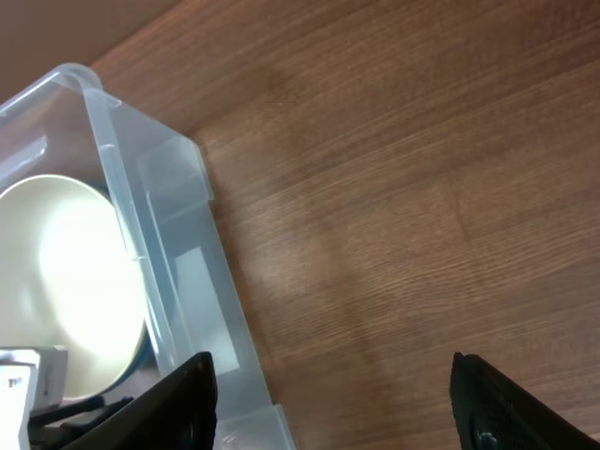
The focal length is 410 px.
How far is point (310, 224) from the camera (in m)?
0.367
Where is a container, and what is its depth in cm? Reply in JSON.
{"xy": [65, 130], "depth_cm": 32.0}
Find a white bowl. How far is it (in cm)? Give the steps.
Pixel: (56, 283)
Edge pixels: (12, 187), (99, 391)
Span in pixels = √((99 − 12)² + (391 − 187)²) = 222 px
Real span ≈ 20.0 cm
Distance from the camera = focal length × real span / span in pixels = 410 × 20.0 / 222 = 36.9 cm
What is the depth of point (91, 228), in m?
0.389
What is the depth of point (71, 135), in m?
0.325
